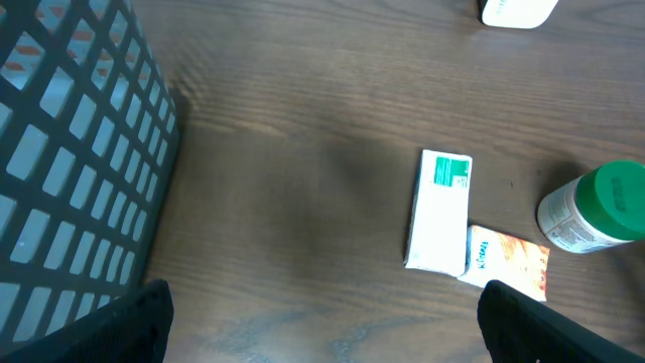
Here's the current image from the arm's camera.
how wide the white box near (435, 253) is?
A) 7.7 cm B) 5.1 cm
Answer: B
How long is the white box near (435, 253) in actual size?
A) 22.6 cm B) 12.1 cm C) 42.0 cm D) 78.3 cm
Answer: B
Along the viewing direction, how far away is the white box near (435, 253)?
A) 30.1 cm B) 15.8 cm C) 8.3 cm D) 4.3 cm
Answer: A
